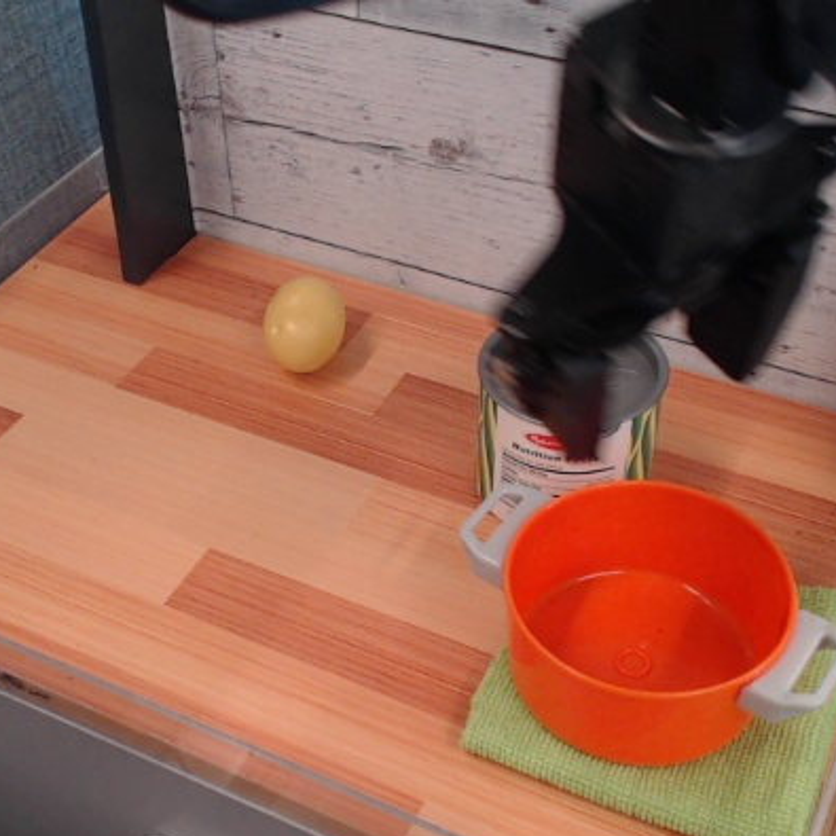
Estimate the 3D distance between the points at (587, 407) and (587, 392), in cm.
0.7
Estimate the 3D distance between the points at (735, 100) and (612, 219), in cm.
5.3
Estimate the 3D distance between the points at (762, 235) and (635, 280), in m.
0.053
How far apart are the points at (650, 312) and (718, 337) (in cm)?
5.2
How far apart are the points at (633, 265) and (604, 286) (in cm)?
1.1
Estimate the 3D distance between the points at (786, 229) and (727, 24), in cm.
9.6
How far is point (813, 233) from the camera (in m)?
0.344
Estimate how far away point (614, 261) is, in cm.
32.2
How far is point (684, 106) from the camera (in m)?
0.282
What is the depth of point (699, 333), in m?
0.390
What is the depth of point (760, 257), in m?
0.346
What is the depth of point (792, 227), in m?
0.345
